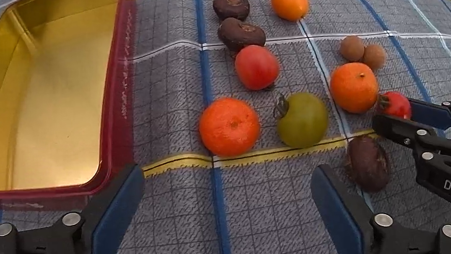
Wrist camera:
If the picture loses rows of pixels from its bottom, does the red tomato near (257,67) outlast the green tomato near (304,114)?

yes

Which half of the picture would contain the green tomato near (304,114), right or left, after a flip that keeps the left and right edges where they are?

right

In top-left-origin pixel coordinates, would checking whether the y of the green tomato near (304,114) is below the y of the red tomato near (257,67) numerically return true?

no

